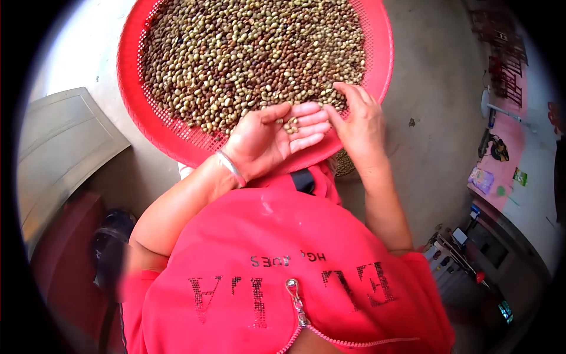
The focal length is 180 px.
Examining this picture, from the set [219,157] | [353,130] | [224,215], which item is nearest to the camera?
[224,215]

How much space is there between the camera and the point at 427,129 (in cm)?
103.5

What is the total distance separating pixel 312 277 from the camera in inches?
5.49

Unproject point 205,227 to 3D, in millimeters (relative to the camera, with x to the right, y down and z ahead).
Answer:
(-91, 48, 168)

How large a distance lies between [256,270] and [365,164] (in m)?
0.21

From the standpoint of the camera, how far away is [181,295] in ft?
0.36

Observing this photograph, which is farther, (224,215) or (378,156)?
(378,156)

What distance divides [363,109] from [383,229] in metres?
0.20

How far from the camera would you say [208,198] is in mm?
225

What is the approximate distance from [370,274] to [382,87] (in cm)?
31.5

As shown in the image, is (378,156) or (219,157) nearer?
(219,157)

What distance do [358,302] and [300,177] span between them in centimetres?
20.7

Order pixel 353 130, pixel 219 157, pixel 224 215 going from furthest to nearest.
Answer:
pixel 353 130, pixel 219 157, pixel 224 215

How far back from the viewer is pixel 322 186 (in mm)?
310

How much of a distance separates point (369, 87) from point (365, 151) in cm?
16.0

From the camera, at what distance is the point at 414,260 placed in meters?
0.19

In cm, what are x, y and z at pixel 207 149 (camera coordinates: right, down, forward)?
(-14.7, -5.4, 28.1)

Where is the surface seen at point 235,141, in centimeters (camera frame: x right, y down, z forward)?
(-7.1, -5.1, 21.3)

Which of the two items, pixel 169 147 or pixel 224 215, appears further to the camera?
pixel 169 147

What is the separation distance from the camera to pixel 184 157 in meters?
0.24

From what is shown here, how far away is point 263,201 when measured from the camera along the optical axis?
8.41 inches

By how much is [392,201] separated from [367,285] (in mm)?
167

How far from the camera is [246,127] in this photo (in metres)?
0.21
